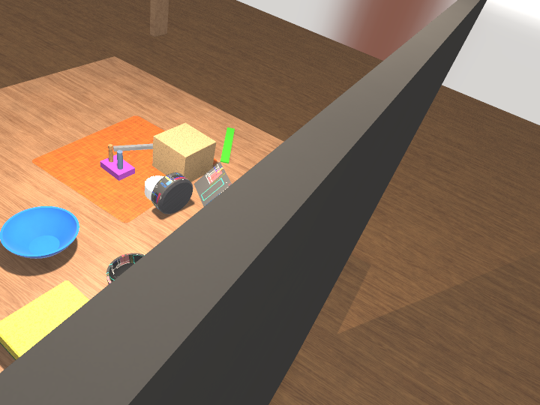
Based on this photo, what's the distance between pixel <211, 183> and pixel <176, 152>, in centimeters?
10.2
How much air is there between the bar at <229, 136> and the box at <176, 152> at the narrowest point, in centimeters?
4.3
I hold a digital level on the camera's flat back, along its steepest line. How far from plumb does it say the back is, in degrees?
40
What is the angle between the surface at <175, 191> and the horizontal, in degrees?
89
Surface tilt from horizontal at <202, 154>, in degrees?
90
